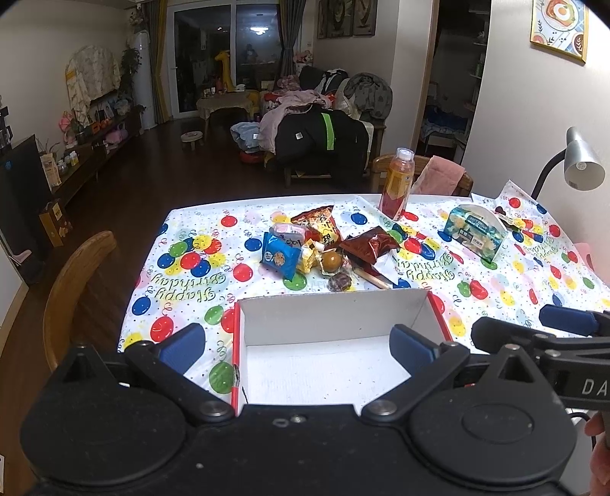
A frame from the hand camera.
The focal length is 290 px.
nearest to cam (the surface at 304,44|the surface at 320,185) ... surface at 320,185
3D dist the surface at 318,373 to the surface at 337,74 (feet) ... 10.3
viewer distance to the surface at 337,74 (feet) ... 8.6
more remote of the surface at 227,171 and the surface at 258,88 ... surface at 258,88
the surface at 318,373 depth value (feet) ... 1.3
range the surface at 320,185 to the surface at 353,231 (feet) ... 5.6
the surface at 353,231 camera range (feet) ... 2.2
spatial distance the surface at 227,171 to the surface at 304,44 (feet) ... 10.3
